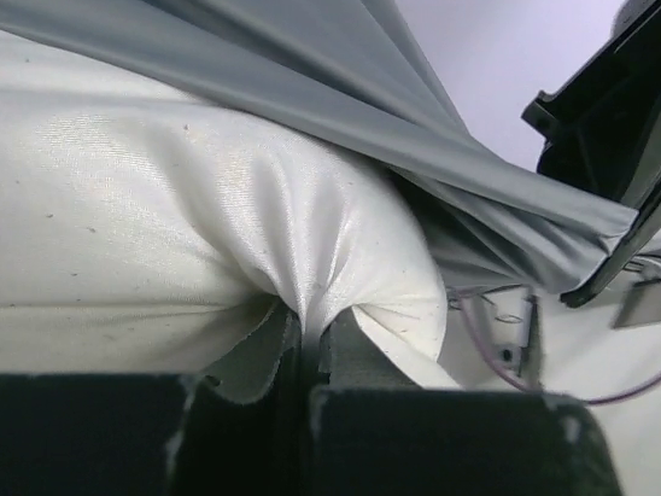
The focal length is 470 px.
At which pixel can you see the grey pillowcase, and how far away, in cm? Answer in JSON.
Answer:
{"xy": [317, 54], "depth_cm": 13.4}

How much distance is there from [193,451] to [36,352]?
0.369ft

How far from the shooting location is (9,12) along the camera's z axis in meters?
0.121

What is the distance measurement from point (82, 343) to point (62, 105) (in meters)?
0.063

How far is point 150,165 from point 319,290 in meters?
0.054

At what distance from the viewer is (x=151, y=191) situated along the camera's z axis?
123mm

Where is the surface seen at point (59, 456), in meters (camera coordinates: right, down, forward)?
(-0.018, 0.014, 0.031)

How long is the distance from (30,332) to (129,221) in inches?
1.64

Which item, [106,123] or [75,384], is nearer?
[75,384]

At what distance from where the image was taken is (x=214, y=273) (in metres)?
0.130

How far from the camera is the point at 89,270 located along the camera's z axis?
123 mm

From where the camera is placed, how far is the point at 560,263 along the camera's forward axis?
0.155 metres

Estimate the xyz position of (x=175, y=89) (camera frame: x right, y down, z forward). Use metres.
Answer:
(-0.042, -0.043, 0.126)

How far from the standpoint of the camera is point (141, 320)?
13.2 cm

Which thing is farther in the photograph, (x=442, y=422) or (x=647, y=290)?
(x=647, y=290)

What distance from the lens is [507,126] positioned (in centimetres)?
71.6

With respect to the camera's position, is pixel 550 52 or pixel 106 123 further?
pixel 550 52

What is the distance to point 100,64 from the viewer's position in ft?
0.406
